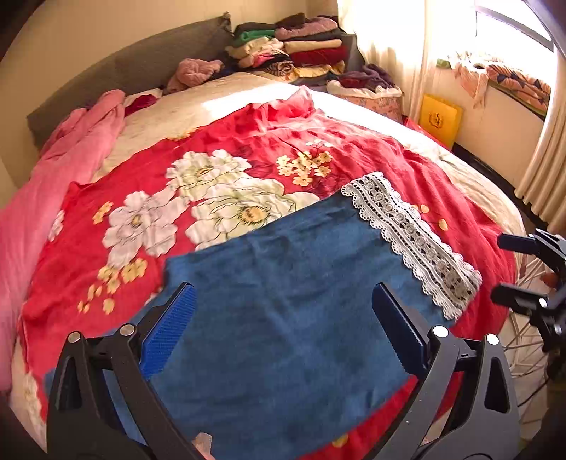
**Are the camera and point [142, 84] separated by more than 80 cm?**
yes

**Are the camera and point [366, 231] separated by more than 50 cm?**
no

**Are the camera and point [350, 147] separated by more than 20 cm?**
yes

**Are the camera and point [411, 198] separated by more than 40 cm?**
no

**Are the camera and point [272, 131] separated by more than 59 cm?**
no

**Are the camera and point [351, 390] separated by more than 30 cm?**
no

